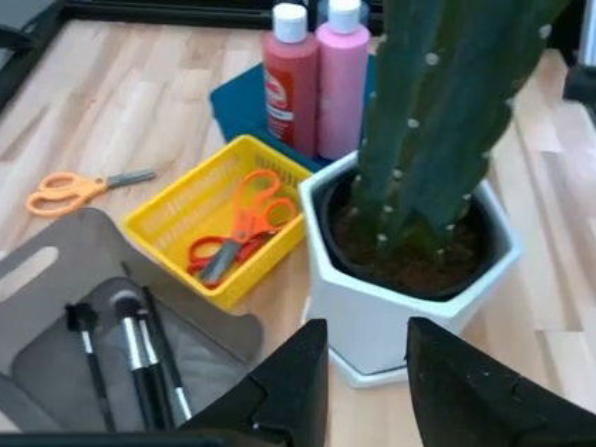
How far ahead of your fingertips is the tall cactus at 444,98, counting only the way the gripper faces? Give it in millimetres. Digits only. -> 102
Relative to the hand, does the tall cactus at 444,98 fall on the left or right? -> right
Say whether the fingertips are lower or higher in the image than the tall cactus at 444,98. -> lower
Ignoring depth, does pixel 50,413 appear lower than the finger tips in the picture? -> yes
